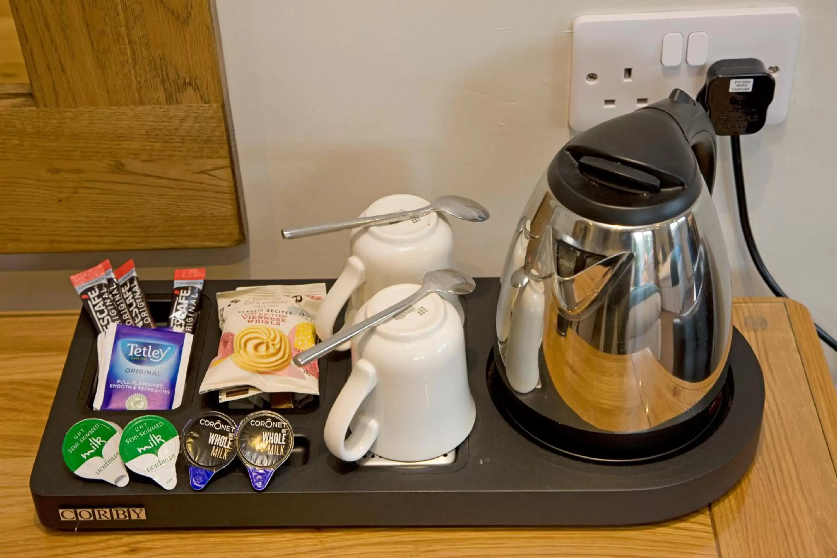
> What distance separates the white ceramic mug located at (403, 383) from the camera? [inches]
28.4
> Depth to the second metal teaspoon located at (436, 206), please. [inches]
31.5
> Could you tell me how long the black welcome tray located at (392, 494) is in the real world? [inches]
15.9
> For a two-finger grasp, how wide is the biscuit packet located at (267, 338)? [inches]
3.1
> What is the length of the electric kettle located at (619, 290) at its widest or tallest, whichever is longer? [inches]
7.7
